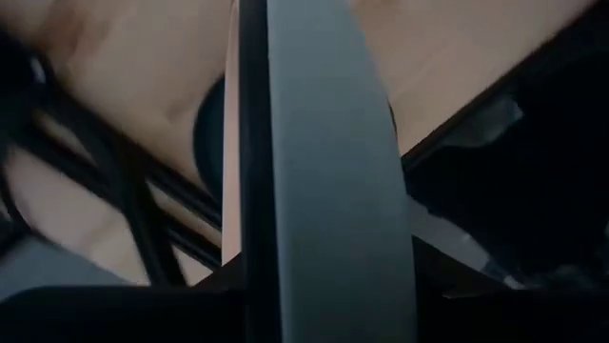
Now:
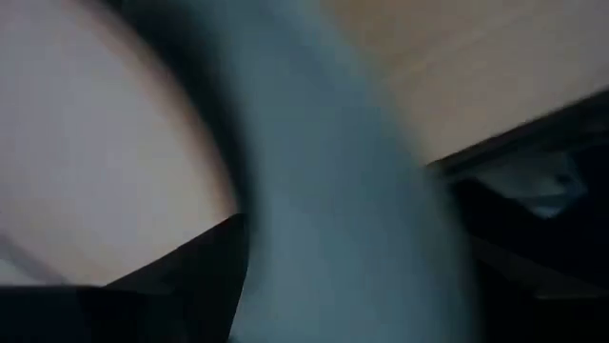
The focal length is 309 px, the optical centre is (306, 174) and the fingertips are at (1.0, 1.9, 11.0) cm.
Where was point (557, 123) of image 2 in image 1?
[509, 83]
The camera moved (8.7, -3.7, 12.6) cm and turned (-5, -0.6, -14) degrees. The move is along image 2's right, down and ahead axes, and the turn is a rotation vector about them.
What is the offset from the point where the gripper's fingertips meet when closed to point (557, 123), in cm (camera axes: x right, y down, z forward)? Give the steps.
In image 1: (509, 83)
Lens distortion: small, but the parallax is too slight for a reliable depth
Estimated depth ≈ 17.1 cm
Right of the camera ≈ 14.1 cm
Down from the camera ≈ -2.9 cm
Offset = (right, down, depth) - fingertips = (14.1, -2.9, 17.1) - (1.0, 1.9, 11.0) = (13.1, -4.8, 6.1) cm
Would the fingertips close on that exact spot? no
